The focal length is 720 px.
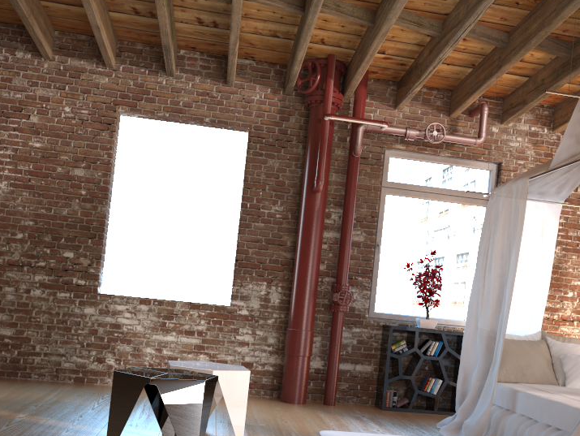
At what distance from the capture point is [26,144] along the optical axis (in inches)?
281

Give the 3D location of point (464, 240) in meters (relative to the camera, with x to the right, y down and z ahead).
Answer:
(1.87, 0.24, 7.59)

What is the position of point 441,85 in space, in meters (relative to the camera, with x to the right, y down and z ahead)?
(1.58, -1.37, 7.54)

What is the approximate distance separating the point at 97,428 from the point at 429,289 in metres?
3.77

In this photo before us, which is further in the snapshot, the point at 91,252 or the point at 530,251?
the point at 91,252

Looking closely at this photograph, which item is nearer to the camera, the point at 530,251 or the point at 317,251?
the point at 530,251

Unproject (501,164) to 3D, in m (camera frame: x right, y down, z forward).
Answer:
(2.27, -0.57, 7.64)

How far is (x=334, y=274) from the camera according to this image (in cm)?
731

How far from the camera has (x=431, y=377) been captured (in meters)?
7.01

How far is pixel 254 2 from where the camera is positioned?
6.21m

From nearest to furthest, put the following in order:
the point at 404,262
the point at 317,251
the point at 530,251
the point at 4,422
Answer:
1. the point at 4,422
2. the point at 530,251
3. the point at 317,251
4. the point at 404,262

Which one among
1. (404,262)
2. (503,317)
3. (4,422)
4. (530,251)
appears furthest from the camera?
(404,262)

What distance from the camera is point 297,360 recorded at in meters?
6.87

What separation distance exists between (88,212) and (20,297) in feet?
3.38

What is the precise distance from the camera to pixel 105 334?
7.01 m

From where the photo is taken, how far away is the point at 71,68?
7261 mm

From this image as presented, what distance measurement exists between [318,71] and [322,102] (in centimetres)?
30

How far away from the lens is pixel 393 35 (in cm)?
651

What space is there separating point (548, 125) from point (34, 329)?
18.7 ft

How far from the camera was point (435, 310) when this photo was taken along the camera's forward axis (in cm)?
748

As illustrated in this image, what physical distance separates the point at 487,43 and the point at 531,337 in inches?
101

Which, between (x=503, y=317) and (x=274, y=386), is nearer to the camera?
(x=503, y=317)

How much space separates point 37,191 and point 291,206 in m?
2.46
